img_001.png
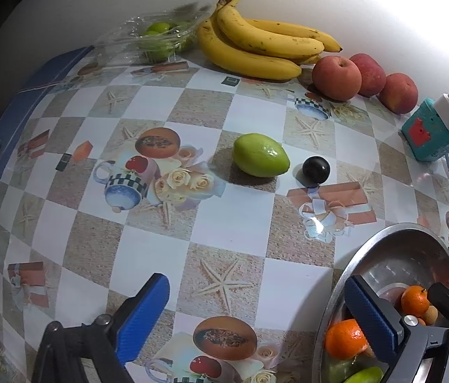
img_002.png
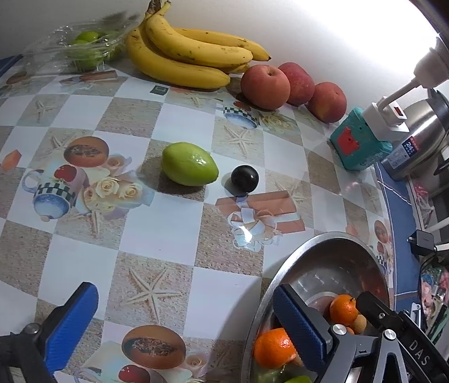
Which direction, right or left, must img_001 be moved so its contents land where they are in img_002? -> Left
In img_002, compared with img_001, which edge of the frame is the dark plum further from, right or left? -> Right
